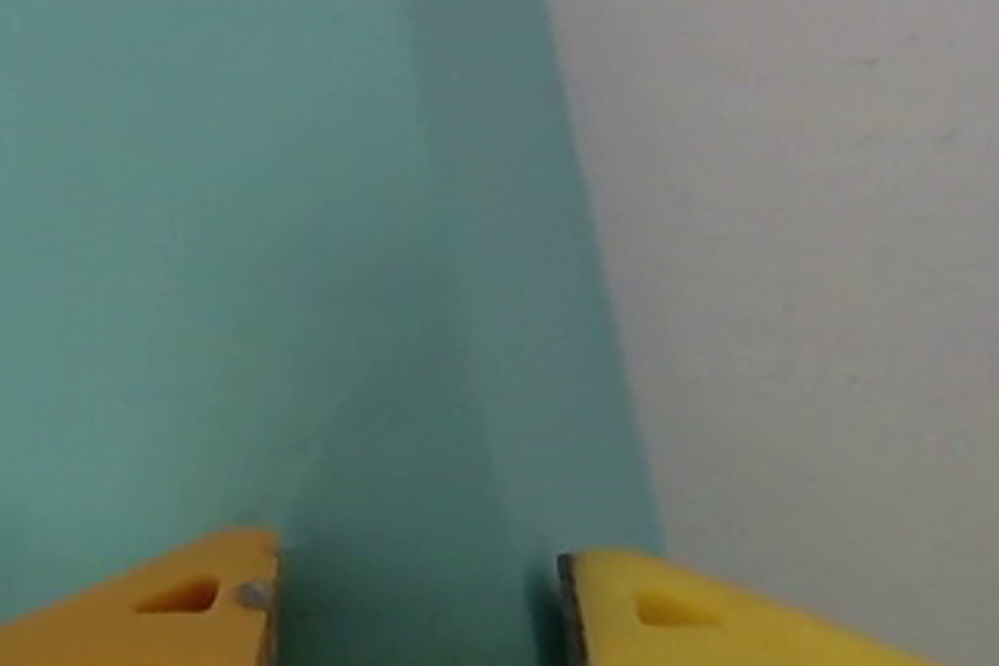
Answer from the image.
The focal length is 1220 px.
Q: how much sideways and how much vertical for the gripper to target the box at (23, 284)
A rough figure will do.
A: Left 38 millimeters, up 15 millimeters.
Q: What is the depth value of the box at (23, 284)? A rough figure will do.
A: 108 millimeters.
